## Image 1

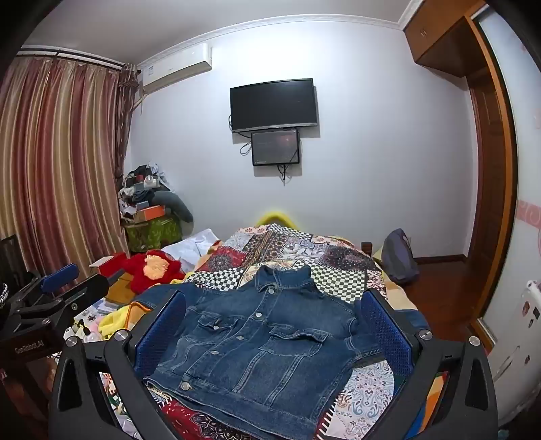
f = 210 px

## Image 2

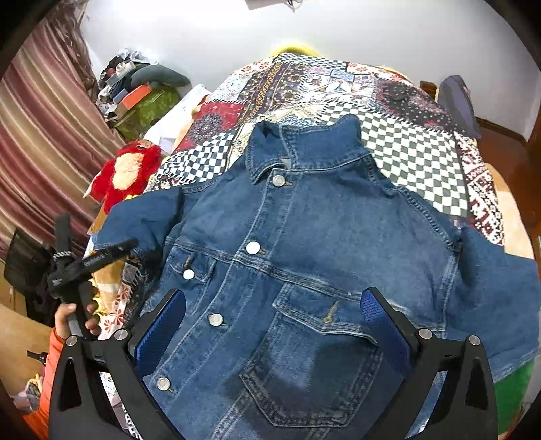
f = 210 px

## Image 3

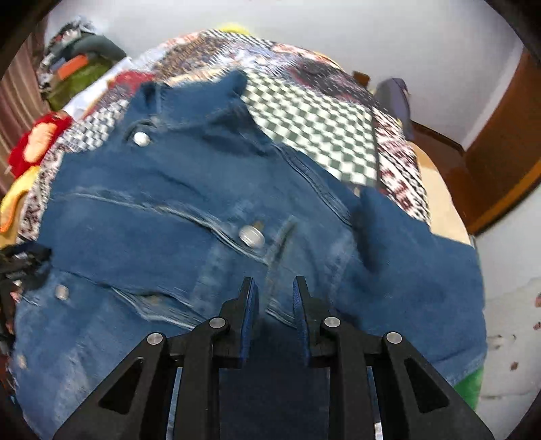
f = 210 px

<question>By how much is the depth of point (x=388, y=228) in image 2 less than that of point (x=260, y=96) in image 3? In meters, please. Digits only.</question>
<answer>0.04</answer>
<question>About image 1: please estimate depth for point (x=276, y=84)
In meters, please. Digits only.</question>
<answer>1.49</answer>
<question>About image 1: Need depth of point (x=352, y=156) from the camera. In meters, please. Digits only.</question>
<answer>1.62</answer>
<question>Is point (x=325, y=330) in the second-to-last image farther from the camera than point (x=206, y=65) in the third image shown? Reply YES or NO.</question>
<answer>NO.</answer>
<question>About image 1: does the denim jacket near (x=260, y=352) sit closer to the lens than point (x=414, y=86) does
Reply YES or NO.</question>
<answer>YES.</answer>
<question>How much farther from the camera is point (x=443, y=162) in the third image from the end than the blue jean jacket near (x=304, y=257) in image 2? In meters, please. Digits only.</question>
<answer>1.18</answer>
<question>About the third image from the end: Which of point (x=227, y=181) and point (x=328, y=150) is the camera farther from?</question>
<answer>point (x=227, y=181)</answer>
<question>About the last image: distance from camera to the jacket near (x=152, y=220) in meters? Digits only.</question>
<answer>0.17</answer>
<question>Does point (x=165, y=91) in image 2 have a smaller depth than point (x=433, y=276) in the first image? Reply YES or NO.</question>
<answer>YES.</answer>
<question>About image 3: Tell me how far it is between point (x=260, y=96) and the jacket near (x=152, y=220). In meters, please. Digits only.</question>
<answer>0.24</answer>
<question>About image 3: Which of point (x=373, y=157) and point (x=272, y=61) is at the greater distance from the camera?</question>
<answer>point (x=272, y=61)</answer>
